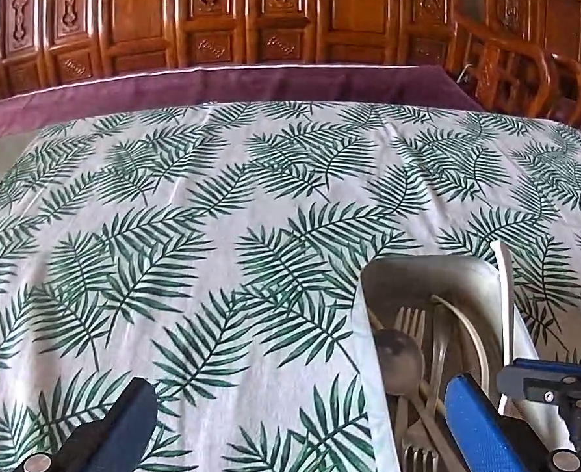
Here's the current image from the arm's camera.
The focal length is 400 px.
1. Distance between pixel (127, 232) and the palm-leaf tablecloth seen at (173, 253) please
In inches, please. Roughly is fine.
3 inches
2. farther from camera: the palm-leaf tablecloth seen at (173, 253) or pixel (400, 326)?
the palm-leaf tablecloth seen at (173, 253)
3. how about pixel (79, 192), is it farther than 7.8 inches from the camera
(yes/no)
yes
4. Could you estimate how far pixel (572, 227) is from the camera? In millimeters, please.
434 millimeters
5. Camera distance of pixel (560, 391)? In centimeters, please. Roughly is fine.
14 centimeters
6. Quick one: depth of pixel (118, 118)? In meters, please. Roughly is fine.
0.62 meters
